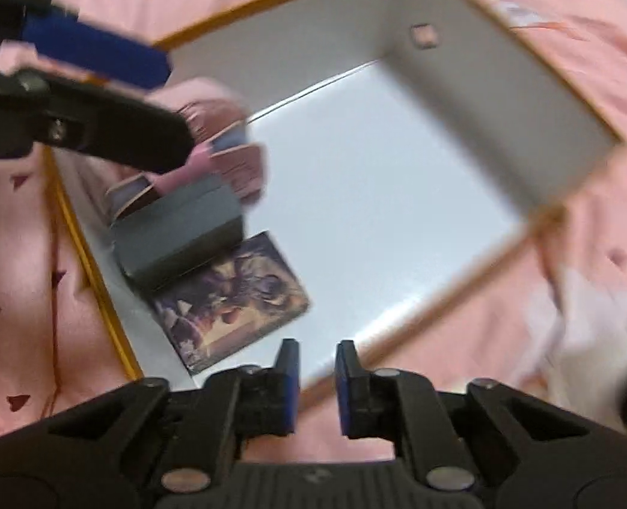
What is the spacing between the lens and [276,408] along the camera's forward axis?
0.320 ft

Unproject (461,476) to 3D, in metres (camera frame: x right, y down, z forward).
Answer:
(0.022, 0.033, 0.058)

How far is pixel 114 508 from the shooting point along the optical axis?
4.9 centimetres

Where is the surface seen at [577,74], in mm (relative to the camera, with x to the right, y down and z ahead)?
(309, -210, 434)

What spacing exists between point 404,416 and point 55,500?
60 mm

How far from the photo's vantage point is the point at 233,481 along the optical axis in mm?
57

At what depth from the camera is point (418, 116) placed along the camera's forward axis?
389mm

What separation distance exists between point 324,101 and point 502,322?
24.4 cm

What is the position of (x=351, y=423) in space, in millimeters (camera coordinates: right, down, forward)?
(8, 37, 95)

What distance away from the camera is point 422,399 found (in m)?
0.09

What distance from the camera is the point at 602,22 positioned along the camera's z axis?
463mm

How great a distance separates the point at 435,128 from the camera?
0.38 metres

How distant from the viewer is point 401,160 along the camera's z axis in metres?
0.37

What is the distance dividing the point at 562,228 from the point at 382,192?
0.16 m

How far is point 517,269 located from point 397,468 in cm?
31.4

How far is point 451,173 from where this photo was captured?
36.7cm

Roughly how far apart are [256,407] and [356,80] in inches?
14.58

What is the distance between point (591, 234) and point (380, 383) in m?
0.33
